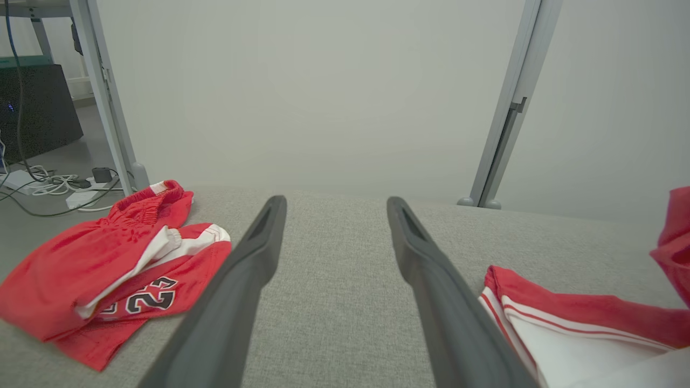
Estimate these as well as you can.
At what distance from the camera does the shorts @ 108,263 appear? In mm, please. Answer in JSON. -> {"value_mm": 212}
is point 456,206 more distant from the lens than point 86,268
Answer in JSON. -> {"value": true}
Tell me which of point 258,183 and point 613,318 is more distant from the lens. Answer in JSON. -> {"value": "point 258,183"}
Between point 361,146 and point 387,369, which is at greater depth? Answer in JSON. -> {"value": "point 361,146"}
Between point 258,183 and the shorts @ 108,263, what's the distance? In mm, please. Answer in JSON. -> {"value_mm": 554}
